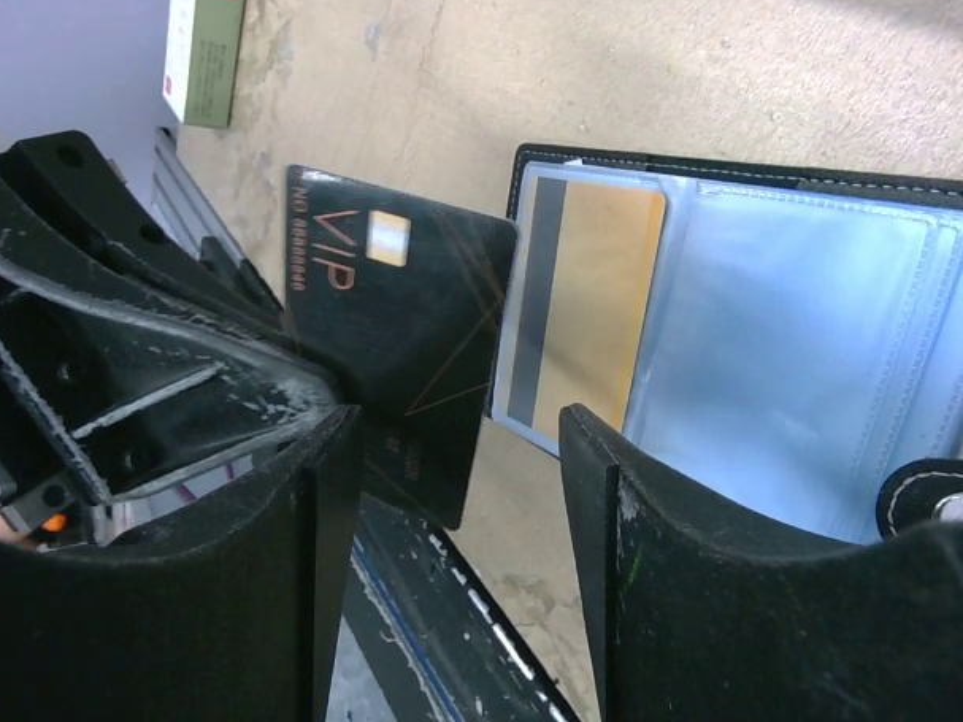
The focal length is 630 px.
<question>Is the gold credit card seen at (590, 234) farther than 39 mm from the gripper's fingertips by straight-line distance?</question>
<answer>yes</answer>
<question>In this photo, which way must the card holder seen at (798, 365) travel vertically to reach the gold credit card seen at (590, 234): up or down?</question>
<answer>up</answer>
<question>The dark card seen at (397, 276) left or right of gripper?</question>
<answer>left</answer>
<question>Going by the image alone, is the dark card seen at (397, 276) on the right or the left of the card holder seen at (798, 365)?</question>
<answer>left</answer>
